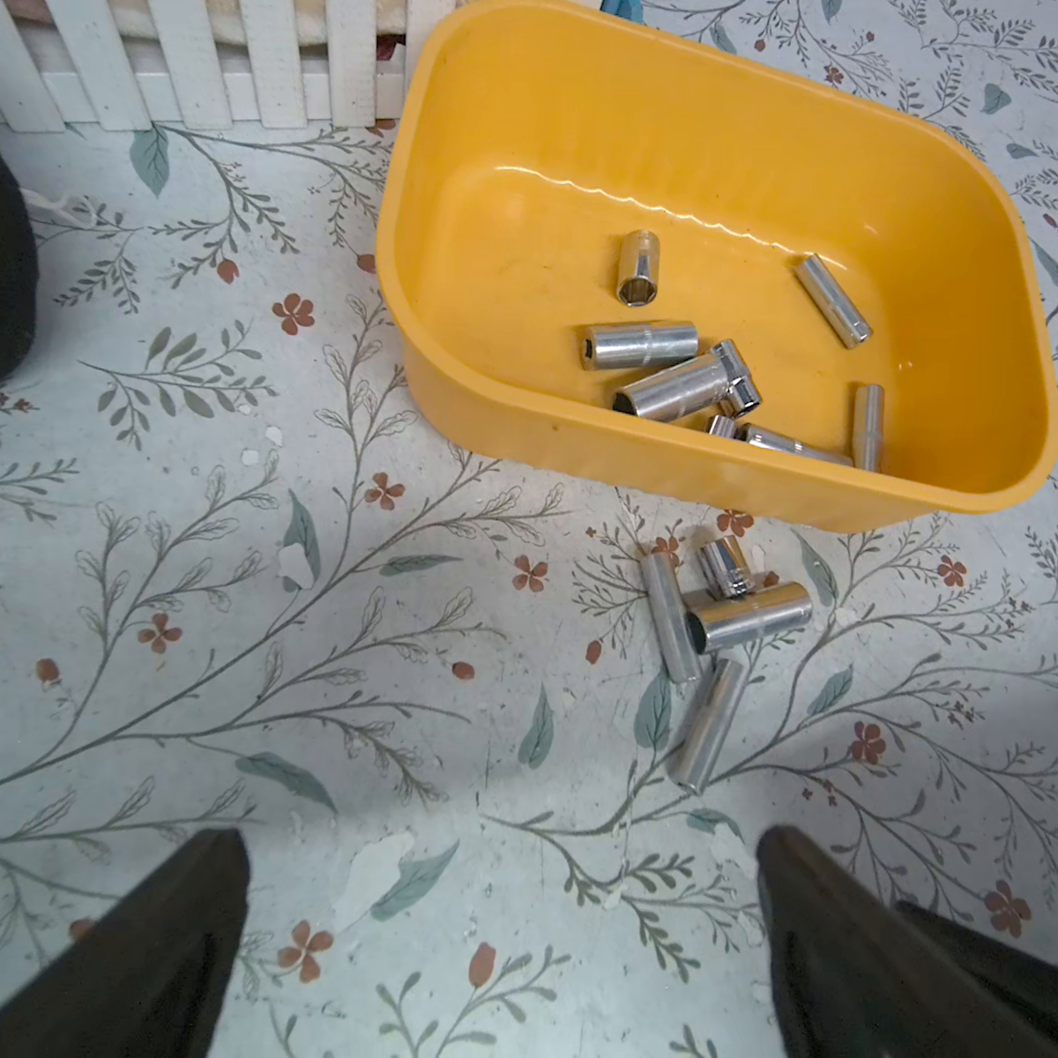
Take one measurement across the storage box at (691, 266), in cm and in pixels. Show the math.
Real size ≈ 25.0 cm
Edges: (384, 196), (1050, 348)
Apparent size = √((1050 - 384)² + (348 - 196)²) = 683 px
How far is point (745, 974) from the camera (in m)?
0.20
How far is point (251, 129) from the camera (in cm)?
26.0
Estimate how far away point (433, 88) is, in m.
0.21
